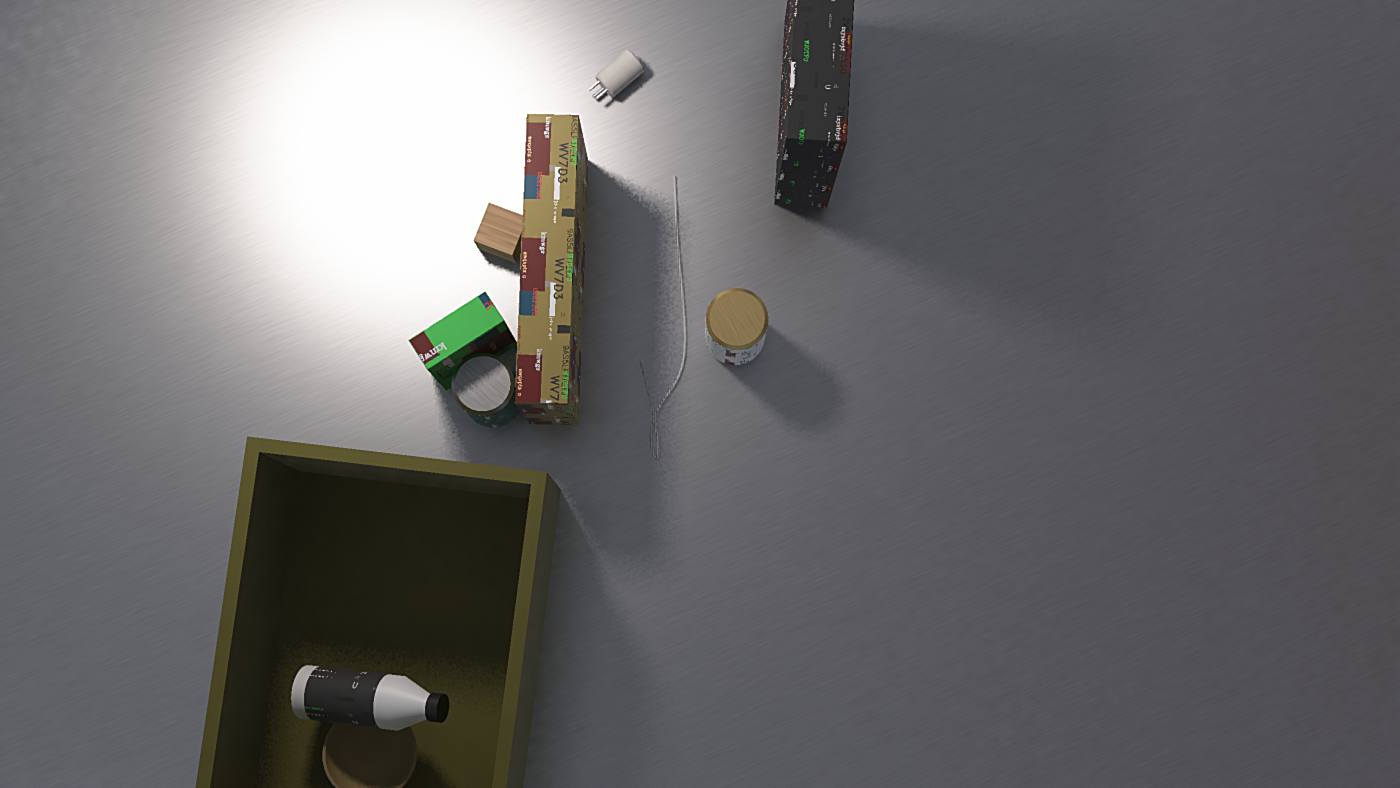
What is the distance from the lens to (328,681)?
213.7 cm

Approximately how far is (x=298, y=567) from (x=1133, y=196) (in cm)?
101.1

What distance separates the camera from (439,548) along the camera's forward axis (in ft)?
7.372

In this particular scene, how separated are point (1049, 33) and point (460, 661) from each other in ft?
3.153

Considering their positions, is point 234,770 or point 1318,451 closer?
point 234,770

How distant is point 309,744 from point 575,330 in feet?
1.752

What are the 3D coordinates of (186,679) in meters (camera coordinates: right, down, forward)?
(-0.557, 0.309, 2.231)

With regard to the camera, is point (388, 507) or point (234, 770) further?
point (388, 507)

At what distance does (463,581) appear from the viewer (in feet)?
7.358

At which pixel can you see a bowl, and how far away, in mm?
[369, 756], 2192 mm

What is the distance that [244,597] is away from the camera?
205.4 cm

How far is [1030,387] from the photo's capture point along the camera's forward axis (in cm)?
227.5

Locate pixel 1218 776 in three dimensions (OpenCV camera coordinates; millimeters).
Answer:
(560, 413, 2222)

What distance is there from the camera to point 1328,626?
2.243 m

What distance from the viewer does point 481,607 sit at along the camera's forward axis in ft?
7.346

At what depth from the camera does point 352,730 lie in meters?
2.193

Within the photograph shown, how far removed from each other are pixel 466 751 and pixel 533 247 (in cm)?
55.5

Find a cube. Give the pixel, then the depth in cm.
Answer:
[500, 232], 224.8 cm
